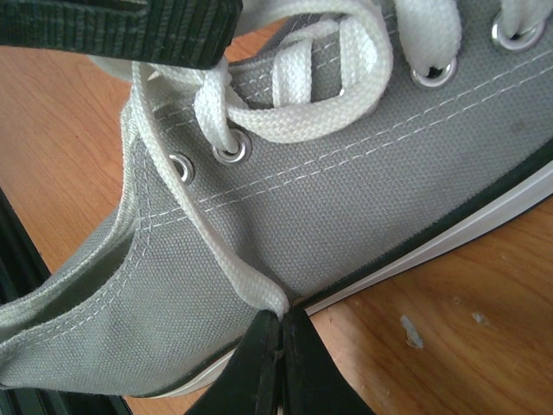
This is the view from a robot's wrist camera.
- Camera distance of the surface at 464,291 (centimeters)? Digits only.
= 10.0
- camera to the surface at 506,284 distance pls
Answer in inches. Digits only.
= 3.8
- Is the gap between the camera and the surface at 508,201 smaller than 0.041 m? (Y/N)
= N
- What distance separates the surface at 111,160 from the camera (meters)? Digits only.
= 0.209
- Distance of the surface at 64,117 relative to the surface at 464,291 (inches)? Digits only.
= 11.0
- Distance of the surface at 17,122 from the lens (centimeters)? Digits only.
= 29.6
